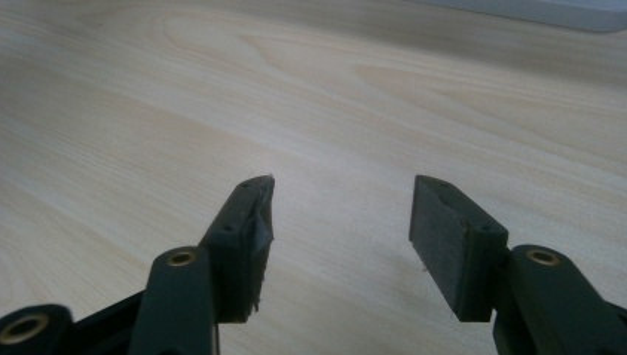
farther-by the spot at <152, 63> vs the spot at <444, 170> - 2.7 in
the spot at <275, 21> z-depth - 8.6 in
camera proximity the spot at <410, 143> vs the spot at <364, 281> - The spot at <364, 281>
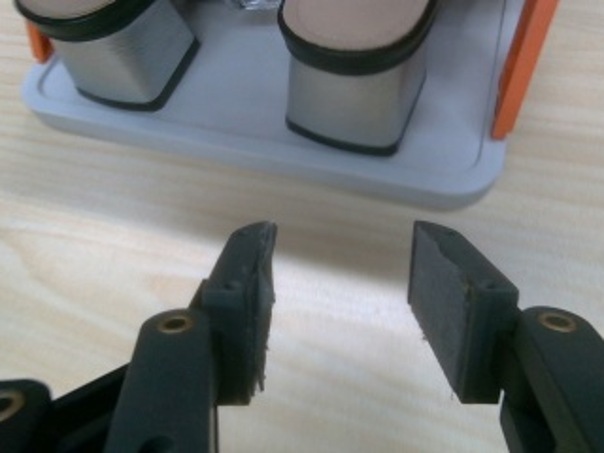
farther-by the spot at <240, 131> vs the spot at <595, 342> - 4.9 in
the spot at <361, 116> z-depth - 6.1 in
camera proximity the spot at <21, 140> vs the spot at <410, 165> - The spot at <410, 165>
